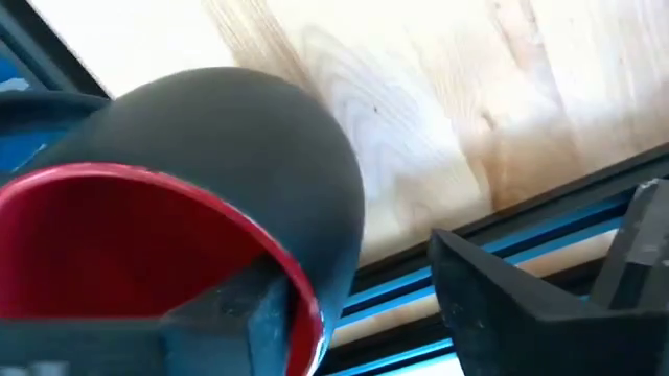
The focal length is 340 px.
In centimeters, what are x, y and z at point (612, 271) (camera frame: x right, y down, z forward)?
(10.6, 3.2, 12.8)

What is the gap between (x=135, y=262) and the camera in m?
0.118

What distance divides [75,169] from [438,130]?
0.477 ft

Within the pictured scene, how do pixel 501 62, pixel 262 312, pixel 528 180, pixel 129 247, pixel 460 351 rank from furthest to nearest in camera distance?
pixel 528 180 → pixel 501 62 → pixel 129 247 → pixel 460 351 → pixel 262 312

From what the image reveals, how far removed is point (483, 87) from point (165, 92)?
0.436ft

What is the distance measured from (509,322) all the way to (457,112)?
117 millimetres

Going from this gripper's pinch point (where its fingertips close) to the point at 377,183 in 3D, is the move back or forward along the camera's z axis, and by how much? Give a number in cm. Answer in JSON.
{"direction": "forward", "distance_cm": 7.4}

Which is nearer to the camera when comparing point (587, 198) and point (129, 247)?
point (129, 247)

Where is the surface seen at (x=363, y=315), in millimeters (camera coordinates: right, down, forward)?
(18, 76, 201)

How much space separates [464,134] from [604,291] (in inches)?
3.35

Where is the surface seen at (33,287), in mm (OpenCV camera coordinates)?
(-83, 28, 94)

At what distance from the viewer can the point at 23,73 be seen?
0.168m

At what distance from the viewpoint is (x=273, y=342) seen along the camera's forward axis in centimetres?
7.0

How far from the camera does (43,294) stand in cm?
9.6

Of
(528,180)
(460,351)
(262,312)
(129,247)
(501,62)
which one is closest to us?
(262,312)

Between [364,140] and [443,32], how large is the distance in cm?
6.0

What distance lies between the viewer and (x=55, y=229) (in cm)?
9.7

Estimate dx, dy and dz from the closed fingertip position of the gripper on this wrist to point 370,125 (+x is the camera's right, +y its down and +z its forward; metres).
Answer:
(0.008, -0.049, 0.060)

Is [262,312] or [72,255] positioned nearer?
[262,312]

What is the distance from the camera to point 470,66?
151mm

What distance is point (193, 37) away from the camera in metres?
0.157

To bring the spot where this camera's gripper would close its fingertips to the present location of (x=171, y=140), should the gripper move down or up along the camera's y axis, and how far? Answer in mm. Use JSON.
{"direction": "up", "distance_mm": 29}

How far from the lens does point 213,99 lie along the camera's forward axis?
86mm

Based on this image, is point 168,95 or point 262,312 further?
point 168,95

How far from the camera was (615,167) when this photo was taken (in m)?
0.163

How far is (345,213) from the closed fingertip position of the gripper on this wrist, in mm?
18

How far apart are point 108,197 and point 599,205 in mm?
201
